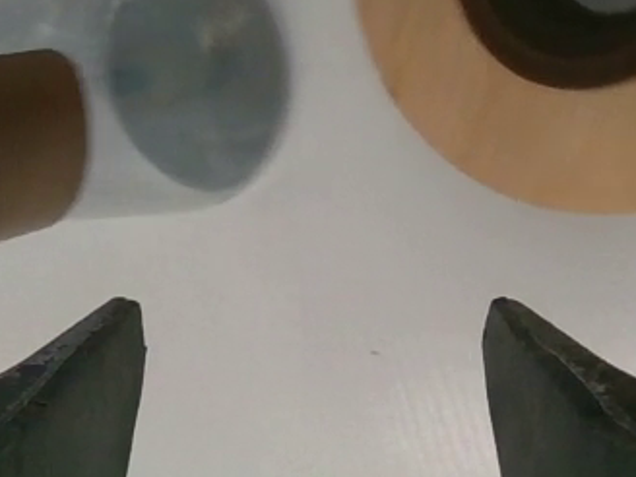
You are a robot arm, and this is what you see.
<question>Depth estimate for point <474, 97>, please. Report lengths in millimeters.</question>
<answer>It's about 204 millimetres away.</answer>
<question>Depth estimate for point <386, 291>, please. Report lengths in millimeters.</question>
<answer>It's about 266 millimetres away.</answer>
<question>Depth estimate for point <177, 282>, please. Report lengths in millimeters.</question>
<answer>It's about 323 millimetres away.</answer>
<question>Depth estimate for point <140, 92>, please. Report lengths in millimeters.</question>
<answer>It's about 241 millimetres away.</answer>
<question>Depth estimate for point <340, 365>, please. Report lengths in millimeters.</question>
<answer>It's about 287 millimetres away.</answer>
